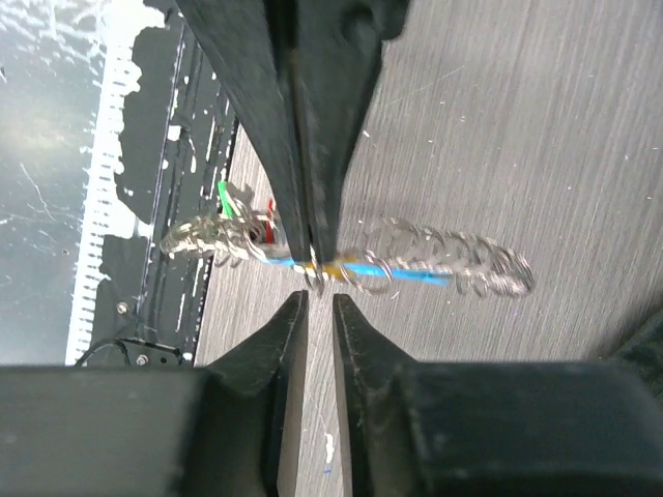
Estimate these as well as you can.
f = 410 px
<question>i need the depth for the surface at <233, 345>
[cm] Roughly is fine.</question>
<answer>40cm</answer>
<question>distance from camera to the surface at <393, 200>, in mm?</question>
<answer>372mm</answer>
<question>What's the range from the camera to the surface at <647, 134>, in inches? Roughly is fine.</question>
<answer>14in</answer>
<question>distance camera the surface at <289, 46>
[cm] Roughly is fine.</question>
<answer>10cm</answer>
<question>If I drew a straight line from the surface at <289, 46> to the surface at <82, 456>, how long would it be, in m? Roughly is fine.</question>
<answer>0.09m</answer>
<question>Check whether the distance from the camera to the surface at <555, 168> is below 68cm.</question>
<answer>Yes</answer>
